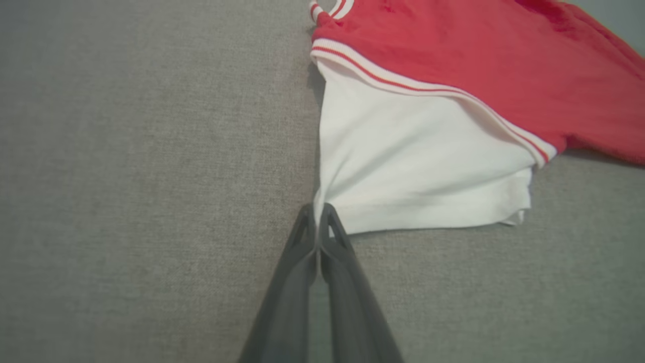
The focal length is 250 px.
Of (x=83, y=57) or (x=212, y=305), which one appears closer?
(x=212, y=305)

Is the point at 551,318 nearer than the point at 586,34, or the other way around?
the point at 551,318

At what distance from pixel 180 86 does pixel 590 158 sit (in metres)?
0.267

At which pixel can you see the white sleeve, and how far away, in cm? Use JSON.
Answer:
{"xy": [418, 166], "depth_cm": 12.9}

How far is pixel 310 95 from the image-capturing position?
14.9cm

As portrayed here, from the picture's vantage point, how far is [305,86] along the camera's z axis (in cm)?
15.2

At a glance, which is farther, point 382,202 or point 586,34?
point 586,34

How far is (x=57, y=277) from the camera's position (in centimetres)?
9.1

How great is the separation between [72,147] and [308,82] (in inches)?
5.01

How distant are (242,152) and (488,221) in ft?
0.431

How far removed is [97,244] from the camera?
9.8 centimetres

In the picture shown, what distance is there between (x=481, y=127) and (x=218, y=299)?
6.51 inches

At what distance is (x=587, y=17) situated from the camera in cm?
25.1

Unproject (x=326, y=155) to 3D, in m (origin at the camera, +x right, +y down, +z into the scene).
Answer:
(0.002, -0.019, 0.122)

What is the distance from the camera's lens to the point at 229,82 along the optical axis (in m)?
0.145

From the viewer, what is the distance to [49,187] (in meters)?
0.103

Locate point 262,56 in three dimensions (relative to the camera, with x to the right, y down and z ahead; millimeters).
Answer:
(-39, -91, 162)

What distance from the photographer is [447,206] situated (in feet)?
0.417
